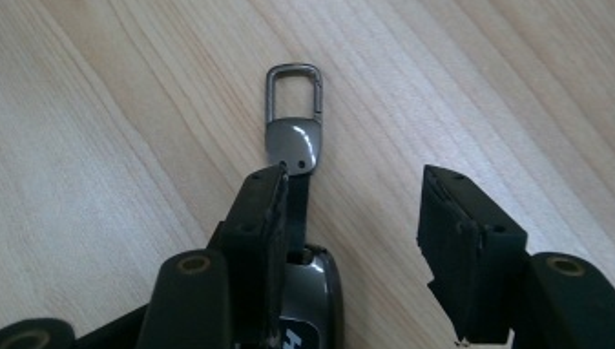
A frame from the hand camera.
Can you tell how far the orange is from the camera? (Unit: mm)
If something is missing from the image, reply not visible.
not visible
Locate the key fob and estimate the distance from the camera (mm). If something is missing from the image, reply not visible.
<303, 322>, 127 mm
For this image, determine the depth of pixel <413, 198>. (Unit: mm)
146 mm
